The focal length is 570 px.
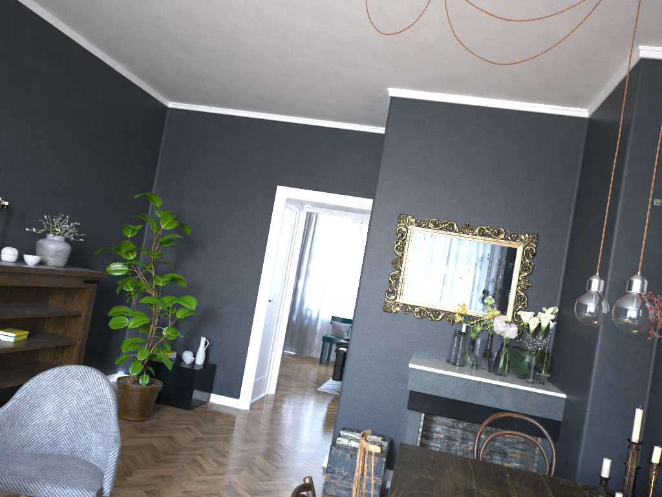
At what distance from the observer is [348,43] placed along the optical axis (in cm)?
383

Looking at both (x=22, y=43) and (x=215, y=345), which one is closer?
(x=22, y=43)

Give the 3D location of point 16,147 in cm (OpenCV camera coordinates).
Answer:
(-227, -80, 413)

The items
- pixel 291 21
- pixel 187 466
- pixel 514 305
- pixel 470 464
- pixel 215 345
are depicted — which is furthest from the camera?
pixel 215 345

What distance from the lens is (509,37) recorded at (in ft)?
11.0

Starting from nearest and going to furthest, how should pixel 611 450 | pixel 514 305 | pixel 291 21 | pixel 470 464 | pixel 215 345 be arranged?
pixel 470 464 < pixel 611 450 < pixel 291 21 < pixel 514 305 < pixel 215 345

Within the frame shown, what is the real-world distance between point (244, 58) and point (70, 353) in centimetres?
272

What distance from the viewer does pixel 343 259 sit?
1029 cm

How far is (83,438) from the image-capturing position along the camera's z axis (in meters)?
2.70

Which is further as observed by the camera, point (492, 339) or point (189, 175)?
point (189, 175)

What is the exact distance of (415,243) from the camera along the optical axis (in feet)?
14.5

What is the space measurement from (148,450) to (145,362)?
0.88 metres

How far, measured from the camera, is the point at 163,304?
4.77m

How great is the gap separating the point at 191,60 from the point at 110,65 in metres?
0.87

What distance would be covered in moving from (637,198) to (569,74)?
1.03m

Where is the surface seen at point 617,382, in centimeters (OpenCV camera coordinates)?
(156, 68, 311)

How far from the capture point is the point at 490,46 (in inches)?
138

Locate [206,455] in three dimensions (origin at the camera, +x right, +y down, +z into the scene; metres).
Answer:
(-0.91, 1.45, 4.21)

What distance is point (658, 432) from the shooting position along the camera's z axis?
9.48 feet

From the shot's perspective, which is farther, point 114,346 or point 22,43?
point 114,346

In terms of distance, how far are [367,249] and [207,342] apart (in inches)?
89.8

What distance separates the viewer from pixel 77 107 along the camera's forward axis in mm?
4715

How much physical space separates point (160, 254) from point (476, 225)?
8.59 feet
